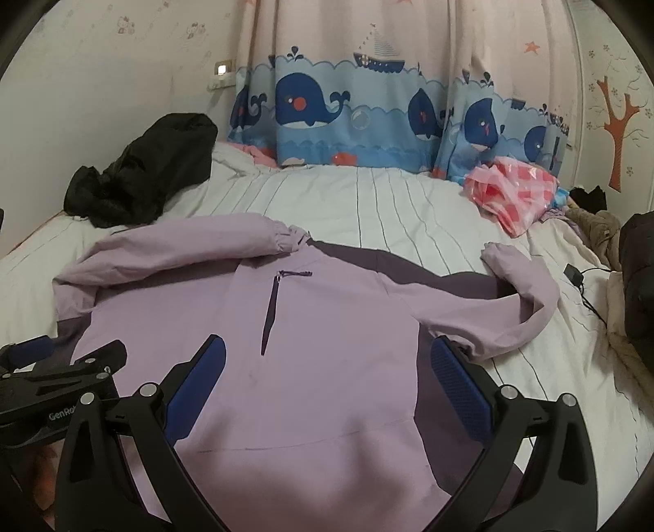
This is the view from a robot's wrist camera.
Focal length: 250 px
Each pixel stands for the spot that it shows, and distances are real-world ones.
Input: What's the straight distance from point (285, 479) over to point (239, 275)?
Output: Roughly 0.271 meters.
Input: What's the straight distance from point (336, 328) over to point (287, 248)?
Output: Roughly 0.169 meters.
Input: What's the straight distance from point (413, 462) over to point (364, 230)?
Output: Roughly 0.487 meters.
